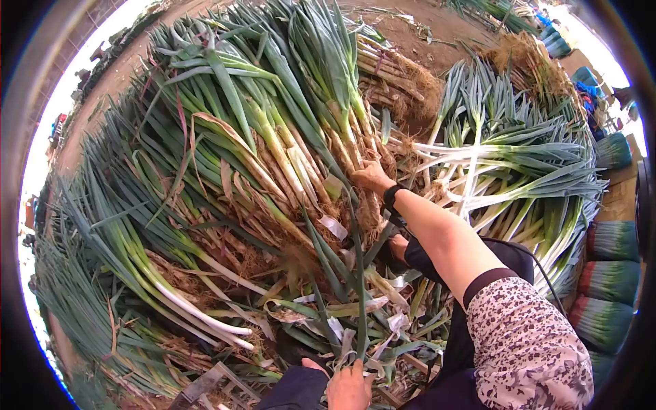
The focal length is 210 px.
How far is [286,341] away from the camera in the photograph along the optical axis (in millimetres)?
598

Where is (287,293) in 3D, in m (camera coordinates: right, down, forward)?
(-0.148, 0.271, 0.644)

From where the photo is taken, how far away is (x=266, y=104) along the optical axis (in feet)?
1.633

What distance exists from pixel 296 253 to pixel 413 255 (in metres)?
0.341

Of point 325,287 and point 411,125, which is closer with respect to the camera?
point 325,287

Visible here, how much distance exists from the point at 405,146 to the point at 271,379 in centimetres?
92.1

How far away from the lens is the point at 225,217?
0.581m

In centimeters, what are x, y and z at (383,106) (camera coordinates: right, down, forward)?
(21.1, -42.6, 76.5)

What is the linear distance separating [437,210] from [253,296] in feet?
2.080

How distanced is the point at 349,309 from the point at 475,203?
0.538 m

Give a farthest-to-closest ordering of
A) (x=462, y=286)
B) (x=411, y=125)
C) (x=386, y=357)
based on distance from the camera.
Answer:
(x=411, y=125)
(x=386, y=357)
(x=462, y=286)

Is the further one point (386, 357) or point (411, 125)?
point (411, 125)

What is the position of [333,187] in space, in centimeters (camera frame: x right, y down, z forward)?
(0.2, -6.2, 58.1)

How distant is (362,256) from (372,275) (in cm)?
9.1

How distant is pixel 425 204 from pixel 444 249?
93 mm

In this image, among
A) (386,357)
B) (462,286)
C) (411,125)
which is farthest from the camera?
(411,125)

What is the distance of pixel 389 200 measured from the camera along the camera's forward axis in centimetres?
43.4

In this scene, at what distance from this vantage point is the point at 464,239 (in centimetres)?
25.0

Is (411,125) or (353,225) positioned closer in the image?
(353,225)

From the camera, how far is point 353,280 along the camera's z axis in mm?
584

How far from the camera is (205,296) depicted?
21.77 inches

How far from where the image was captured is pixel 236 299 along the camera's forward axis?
0.651m

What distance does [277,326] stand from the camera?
2.002ft
